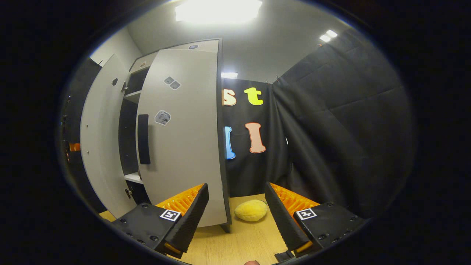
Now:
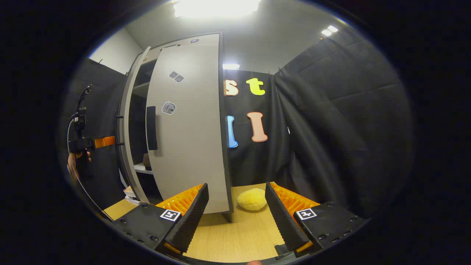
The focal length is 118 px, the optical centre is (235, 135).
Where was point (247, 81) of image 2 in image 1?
[245, 91]
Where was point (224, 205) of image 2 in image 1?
[221, 219]
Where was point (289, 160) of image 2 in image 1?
[287, 170]
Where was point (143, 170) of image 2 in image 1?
[137, 179]
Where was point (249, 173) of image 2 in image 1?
[247, 184]
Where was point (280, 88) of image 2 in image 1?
[278, 98]
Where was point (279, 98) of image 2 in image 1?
[277, 107]
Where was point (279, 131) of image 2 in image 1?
[277, 141]
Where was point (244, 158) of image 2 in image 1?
[242, 170]
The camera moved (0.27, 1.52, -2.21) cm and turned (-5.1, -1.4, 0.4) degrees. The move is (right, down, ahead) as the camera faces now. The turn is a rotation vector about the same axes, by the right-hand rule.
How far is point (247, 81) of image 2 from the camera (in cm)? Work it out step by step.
In image 1: (245, 91)
Lens distortion: too large to triangulate
Depth ≈ 116.2 cm
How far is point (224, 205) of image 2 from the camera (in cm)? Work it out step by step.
In image 1: (221, 219)
Lens distortion: too large to triangulate
Depth ≈ 39.4 cm
